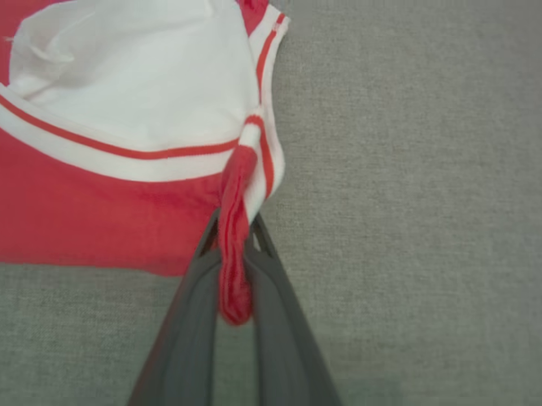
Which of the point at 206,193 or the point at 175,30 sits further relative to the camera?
the point at 175,30

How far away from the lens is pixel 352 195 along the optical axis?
0.478 ft

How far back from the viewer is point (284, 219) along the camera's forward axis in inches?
5.37

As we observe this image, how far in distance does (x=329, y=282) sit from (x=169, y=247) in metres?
0.076

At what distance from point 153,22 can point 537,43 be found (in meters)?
0.267

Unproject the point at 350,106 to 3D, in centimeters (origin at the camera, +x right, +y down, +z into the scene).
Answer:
(4.5, -5.4, 16.1)

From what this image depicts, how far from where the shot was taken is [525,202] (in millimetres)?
162

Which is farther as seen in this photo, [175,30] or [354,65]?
[354,65]

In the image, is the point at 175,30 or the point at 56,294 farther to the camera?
the point at 175,30

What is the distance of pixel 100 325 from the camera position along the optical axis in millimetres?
112

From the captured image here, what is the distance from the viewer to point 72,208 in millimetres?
120

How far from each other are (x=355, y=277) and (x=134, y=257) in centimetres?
10.3

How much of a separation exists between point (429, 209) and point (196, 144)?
123 millimetres

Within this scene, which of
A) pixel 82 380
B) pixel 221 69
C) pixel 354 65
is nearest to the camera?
pixel 82 380

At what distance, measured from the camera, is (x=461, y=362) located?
13.4 cm

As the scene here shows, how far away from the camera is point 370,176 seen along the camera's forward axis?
0.493ft

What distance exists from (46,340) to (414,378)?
6.40 inches

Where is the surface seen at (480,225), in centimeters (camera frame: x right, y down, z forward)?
(10.8, 1.2, 15.3)

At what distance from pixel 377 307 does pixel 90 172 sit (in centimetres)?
15.0

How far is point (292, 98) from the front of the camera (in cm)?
15.7

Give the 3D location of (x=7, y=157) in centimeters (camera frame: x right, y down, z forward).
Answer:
(-12.9, -2.3, 11.9)

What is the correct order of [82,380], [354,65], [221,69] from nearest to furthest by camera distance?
[82,380], [221,69], [354,65]

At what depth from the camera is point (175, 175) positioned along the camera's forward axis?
5.06 inches
